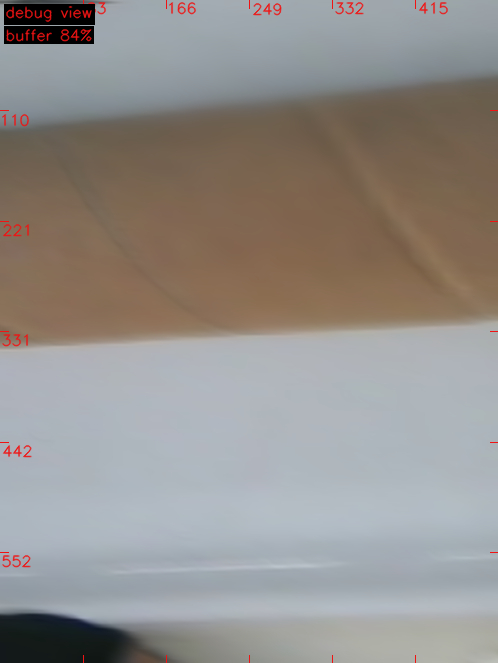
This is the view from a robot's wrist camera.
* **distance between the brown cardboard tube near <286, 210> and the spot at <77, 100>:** 8.9 cm
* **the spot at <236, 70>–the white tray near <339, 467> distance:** 10.9 cm
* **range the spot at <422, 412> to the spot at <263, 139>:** 9.7 cm
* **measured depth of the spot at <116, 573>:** 26.1 cm
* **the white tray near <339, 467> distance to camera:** 24.1 cm
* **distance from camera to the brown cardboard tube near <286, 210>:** 16.4 cm
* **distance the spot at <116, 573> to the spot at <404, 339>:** 11.1 cm
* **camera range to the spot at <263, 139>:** 16.8 cm
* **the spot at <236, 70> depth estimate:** 21.7 cm
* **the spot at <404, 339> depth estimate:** 22.7 cm
